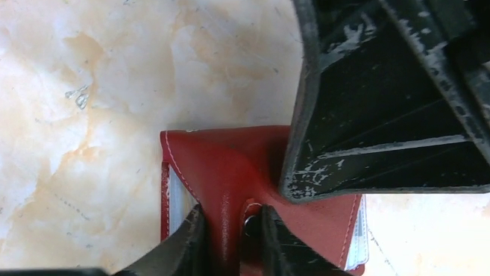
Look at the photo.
The arm's lateral step to align the jaws with the red cover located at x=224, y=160 is 0.5 centimetres left.
Along the tool axis, the red cover sits beyond the tool tip by 0.9 centimetres.
